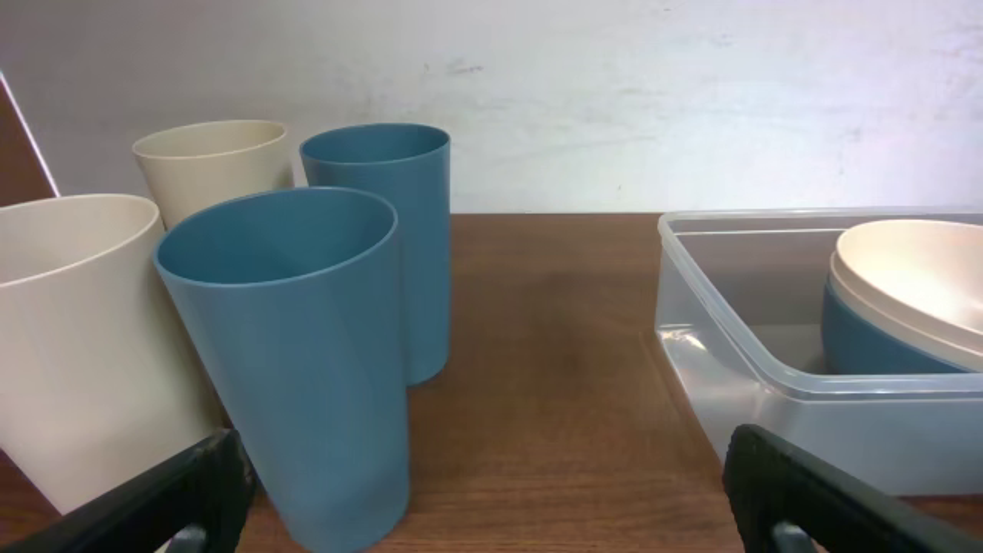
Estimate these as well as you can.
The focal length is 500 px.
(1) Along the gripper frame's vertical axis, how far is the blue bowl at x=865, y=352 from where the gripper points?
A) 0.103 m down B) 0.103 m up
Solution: A
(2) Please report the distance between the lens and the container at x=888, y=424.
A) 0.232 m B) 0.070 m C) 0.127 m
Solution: A
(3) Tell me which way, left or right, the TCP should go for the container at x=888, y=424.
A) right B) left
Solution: A
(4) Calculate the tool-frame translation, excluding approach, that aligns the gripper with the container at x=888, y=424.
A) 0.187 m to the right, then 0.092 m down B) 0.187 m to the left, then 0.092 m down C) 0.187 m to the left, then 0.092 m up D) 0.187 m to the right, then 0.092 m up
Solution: A
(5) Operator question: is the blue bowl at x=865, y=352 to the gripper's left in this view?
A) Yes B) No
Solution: B
